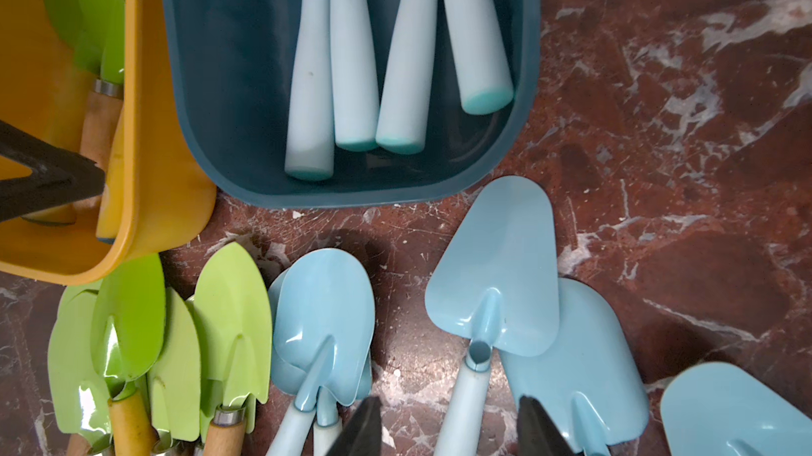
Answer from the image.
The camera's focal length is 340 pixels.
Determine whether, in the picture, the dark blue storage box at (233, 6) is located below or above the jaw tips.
Above

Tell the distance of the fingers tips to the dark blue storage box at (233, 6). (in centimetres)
21.6 centimetres

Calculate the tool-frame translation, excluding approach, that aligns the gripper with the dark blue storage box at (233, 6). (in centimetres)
Left 11.9 centimetres / up 10.3 centimetres

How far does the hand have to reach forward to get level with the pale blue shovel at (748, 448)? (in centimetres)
4.8 centimetres

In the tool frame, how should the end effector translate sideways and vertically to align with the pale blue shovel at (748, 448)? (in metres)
Right 0.160 metres / down 0.096 metres

